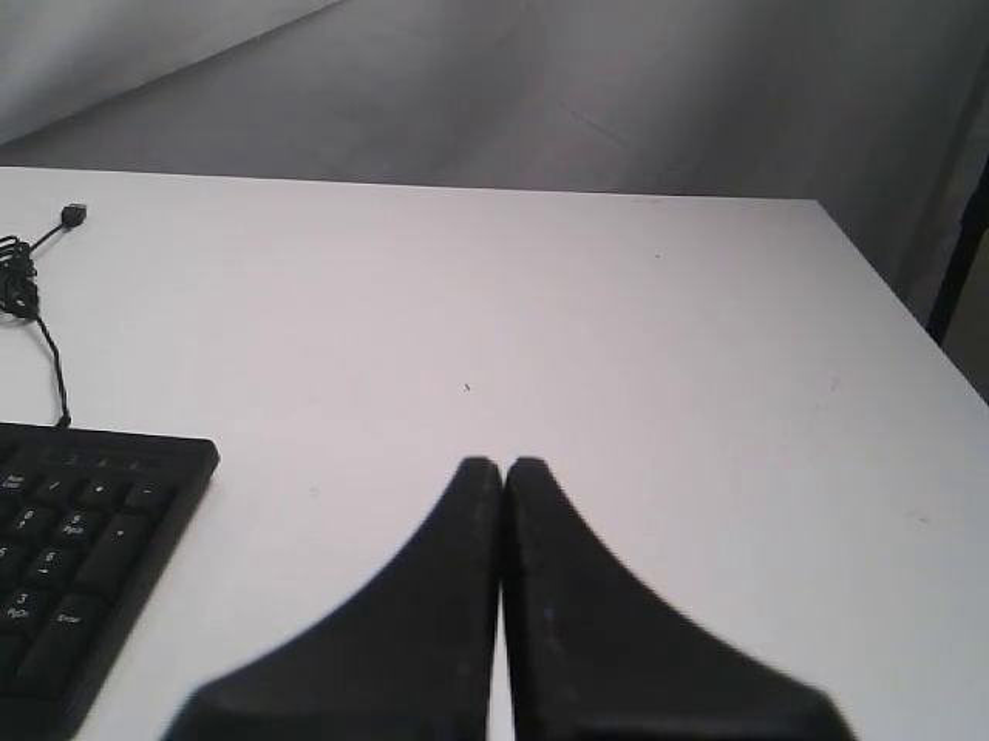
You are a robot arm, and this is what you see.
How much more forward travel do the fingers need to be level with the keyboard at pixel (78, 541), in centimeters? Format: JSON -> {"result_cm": 15.7}
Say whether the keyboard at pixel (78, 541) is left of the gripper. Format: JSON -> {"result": true}
